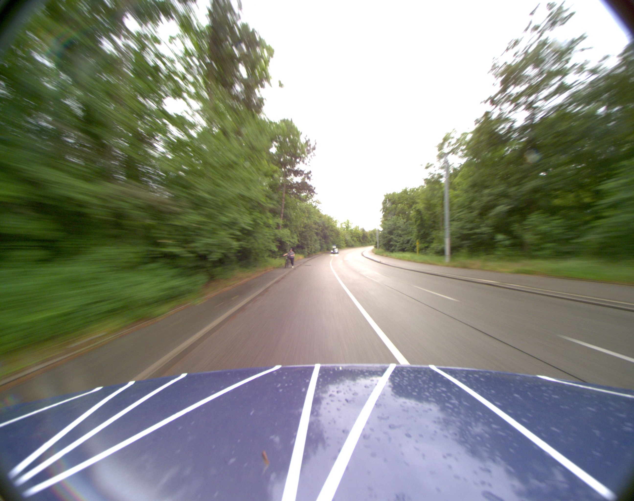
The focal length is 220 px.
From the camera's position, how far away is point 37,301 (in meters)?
3.38

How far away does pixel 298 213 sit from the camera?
92.7 feet

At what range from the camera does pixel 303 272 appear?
16.7 m

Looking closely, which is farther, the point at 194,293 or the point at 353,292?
the point at 353,292

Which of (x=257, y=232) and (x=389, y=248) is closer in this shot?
(x=257, y=232)

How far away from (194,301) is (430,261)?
1987 cm

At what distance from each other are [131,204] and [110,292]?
2.54 m

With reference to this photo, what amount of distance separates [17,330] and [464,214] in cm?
2413

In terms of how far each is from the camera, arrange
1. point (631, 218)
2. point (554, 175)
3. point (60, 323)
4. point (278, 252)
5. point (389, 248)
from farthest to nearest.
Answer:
point (389, 248) → point (278, 252) → point (554, 175) → point (631, 218) → point (60, 323)

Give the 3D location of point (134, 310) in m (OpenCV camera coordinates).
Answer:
(-3.56, 1.11, 4.32)

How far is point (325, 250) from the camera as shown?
210 feet

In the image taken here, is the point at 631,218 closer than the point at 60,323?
No

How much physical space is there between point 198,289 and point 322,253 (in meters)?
43.3

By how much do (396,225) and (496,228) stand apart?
26.5 metres

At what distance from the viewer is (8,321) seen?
297 centimetres

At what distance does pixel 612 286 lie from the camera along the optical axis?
7.57 meters

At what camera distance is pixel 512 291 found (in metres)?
8.01

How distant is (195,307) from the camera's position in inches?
236

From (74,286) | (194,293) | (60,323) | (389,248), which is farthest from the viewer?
(389,248)

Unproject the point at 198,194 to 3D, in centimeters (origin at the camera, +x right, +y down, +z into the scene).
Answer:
(-320, -156, 594)

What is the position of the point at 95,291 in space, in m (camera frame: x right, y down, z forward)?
(-4.03, 0.69, 4.03)

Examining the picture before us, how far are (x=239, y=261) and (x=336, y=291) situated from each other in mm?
7305

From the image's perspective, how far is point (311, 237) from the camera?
3833 cm
